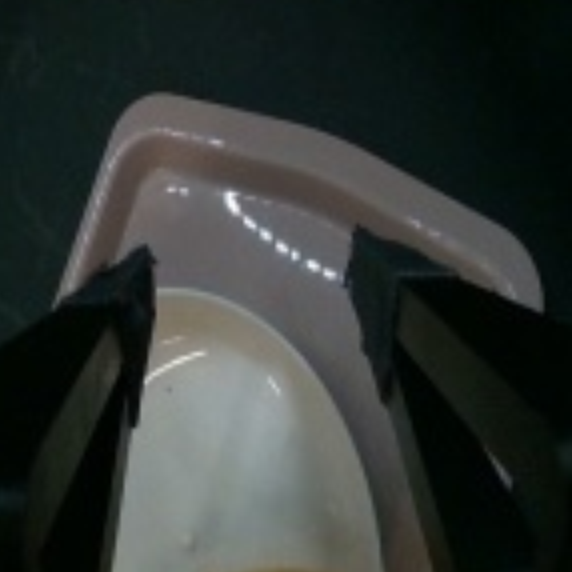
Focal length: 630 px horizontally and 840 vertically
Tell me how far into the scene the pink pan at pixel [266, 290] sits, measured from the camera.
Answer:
The estimated depth of the pink pan at pixel [266, 290] from the camera is 22.8 cm.
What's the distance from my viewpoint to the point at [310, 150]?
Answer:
The camera is separated from the point at [310, 150] by 22.5 cm.
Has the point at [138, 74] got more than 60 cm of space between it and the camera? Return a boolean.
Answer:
False
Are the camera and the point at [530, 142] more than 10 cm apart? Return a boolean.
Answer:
True
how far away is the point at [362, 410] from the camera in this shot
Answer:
The camera depth at the point at [362, 410] is 21.9 cm.
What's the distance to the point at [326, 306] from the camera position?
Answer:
The point at [326, 306] lies at roughly 22.5 cm from the camera.
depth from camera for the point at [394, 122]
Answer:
From where the picture was taken, the point at [394, 122] is about 23.2 cm away.
